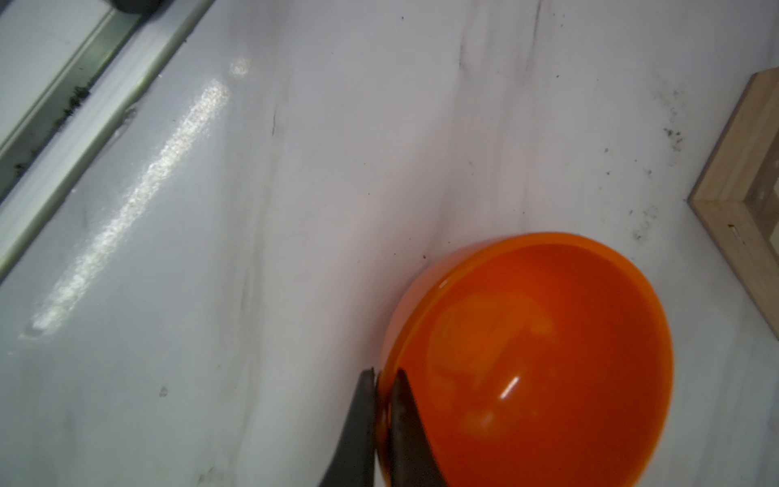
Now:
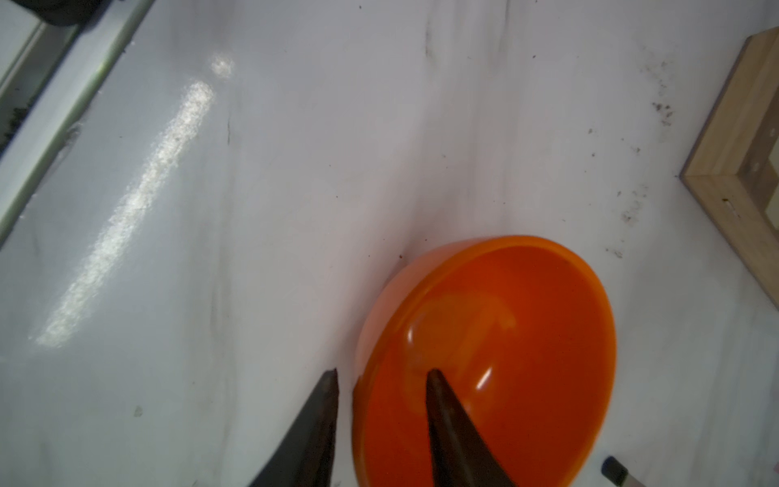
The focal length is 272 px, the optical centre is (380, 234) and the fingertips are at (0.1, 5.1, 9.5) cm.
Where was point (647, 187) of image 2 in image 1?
[657, 208]
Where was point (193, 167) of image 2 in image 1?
[238, 155]
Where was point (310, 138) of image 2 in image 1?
[347, 136]
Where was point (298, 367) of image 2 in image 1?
[319, 358]
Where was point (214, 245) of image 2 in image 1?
[251, 231]
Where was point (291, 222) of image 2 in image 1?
[324, 214]
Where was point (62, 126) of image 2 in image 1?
[121, 106]
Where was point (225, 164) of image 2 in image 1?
[268, 154]
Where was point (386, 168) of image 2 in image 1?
[416, 170]
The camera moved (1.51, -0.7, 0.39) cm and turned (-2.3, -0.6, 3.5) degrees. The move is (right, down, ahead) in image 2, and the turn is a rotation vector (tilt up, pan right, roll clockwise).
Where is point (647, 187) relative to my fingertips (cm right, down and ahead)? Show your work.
Match in image 1: (657, 208)
Lens distortion: small
Corrected for the turn = (657, 208) rotated by (2.3, 0.6, -3.5) degrees = (662, 179)
Shift in x = 662 - 647 = 15 px
Pixels from centre = 662 - 380 = 282 px
Depth = (focal length × move right - pixels from centre × move ahead) / shift = (272 × 1.51 - 282 × 0.39) / 15 = (410.72 - 109.98) / 15 = 300.74 / 15 = 20.0 cm
Right of the camera ≈ 19.7 cm
Down from the camera ≈ -3.2 cm
From the fingertips = (right, down, depth) - fingertips = (19.7, -3.2, 20.0) - (0.1, 5.1, 9.5) = (19.6, -8.3, 10.5) cm
Between the fingers? no
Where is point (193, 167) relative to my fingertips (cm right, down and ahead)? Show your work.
Match in image 1: (238, 155)
Lens distortion: small
Corrected for the turn = (238, 155) rotated by (2.3, 0.6, -3.5) degrees = (235, 152)
Shift in x = 235 - 193 = 42 px
Pixels from centre = 235 - 380 = -145 px
Depth = (focal length × move right - pixels from centre × move ahead) / shift = (272 × 1.51 - (-145) × 0.39) / 42 = (410.72 - (-56.55)) / 42 = 467.27 / 42 = 11.1 cm
Right of the camera ≈ -7.6 cm
Down from the camera ≈ -2.5 cm
From the fingertips = (right, down, depth) - fingertips = (-7.6, -2.5, 11.1) - (0.1, 5.1, 9.5) = (-7.7, -7.6, 1.6) cm
Between the fingers? no
